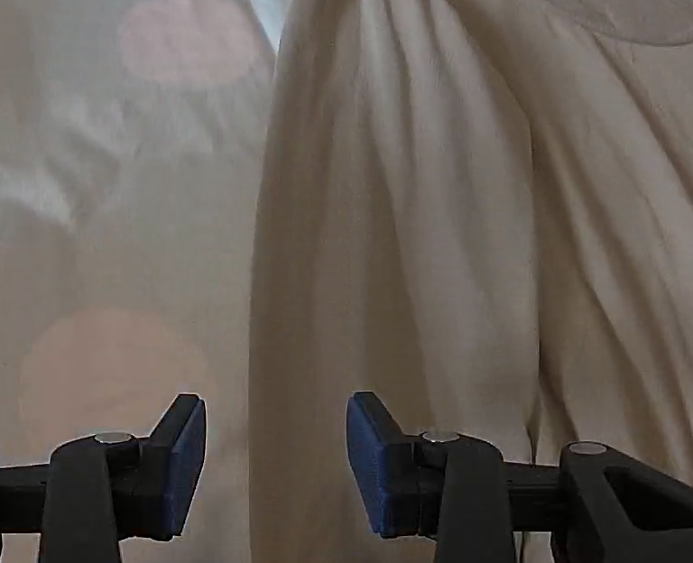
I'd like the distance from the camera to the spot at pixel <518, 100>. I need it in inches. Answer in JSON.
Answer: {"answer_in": 13}
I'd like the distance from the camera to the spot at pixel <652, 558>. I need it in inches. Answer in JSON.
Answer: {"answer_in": 3}
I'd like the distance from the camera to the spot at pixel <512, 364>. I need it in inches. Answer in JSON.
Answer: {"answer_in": 10}
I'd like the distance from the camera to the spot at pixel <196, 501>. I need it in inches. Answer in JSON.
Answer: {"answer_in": 8}
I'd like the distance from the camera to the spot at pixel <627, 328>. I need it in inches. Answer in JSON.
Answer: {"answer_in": 11}
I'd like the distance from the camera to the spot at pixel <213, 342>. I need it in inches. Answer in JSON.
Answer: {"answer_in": 9}
